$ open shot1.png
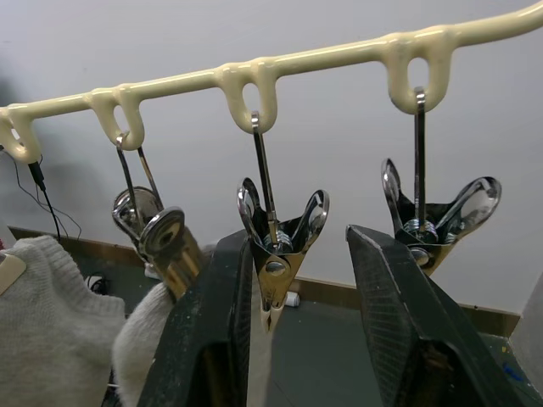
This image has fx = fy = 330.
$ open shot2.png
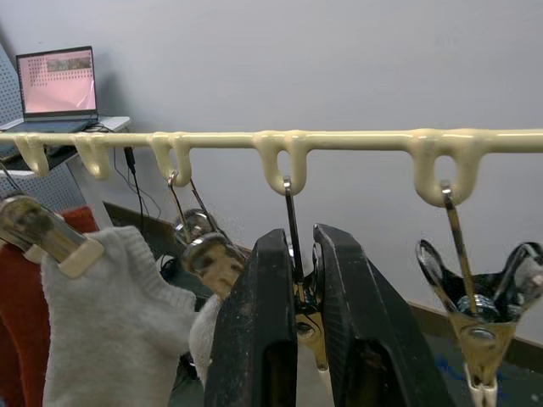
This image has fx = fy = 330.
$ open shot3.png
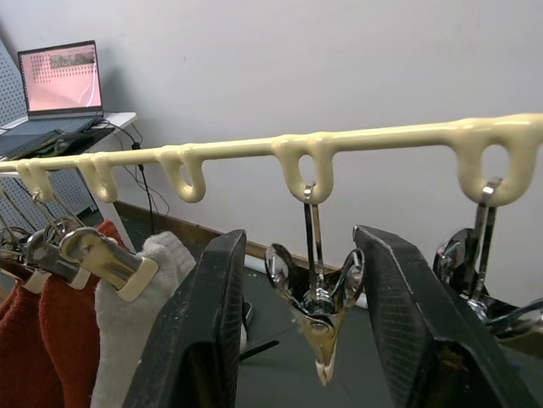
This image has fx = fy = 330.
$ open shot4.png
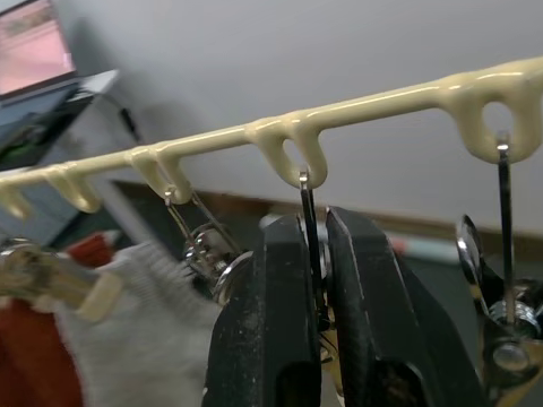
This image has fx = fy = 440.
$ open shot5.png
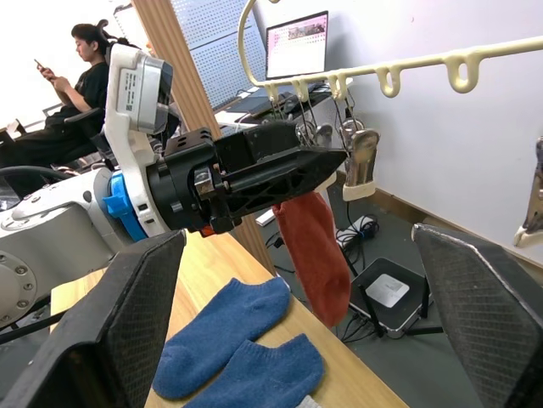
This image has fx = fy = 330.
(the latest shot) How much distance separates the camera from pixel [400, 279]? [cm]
114
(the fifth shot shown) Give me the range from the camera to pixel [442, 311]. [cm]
9
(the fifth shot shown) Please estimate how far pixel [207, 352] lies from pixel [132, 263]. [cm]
34
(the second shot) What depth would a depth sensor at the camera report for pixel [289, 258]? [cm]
8
